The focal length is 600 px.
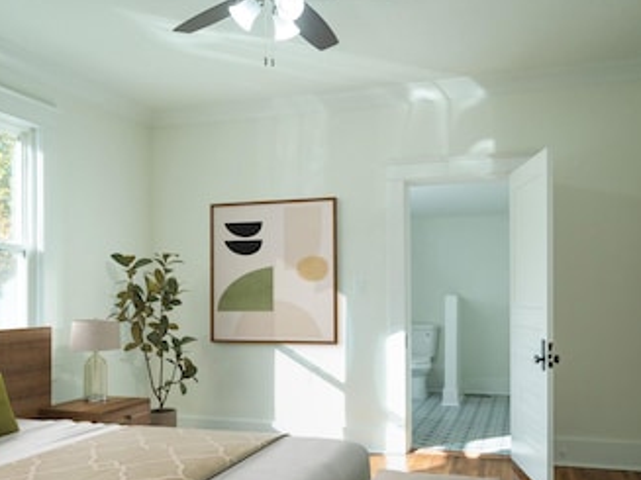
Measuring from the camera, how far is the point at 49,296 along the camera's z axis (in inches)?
164

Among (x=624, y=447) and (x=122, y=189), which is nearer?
(x=624, y=447)

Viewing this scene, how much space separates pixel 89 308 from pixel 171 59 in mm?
1870

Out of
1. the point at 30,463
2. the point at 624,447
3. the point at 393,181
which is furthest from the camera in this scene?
the point at 393,181

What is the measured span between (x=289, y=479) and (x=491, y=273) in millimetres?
5659

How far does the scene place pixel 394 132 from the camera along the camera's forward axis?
456 cm

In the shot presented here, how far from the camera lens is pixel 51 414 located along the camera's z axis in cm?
377

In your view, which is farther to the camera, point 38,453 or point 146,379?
point 146,379

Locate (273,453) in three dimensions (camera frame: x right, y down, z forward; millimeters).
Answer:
(-196, 909, 2507)

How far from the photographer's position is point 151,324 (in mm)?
4635

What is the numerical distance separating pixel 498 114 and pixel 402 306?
1.54 meters

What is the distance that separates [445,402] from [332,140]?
3.44 metres

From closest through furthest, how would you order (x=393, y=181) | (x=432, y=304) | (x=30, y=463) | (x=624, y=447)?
(x=30, y=463) → (x=624, y=447) → (x=393, y=181) → (x=432, y=304)

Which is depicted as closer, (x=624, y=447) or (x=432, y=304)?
(x=624, y=447)

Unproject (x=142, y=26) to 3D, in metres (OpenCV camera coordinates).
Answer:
(-1.01, -1.22, 3.61)

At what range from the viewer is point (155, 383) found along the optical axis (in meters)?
5.04

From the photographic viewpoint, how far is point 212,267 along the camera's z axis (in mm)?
4974

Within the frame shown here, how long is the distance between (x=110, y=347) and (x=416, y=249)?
4.57 metres

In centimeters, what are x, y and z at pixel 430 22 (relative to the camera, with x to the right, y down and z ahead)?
(63, -122, 344)

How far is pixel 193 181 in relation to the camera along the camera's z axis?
16.9 ft

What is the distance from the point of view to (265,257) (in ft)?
15.8

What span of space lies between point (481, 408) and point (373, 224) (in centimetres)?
288

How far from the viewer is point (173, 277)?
5110 millimetres
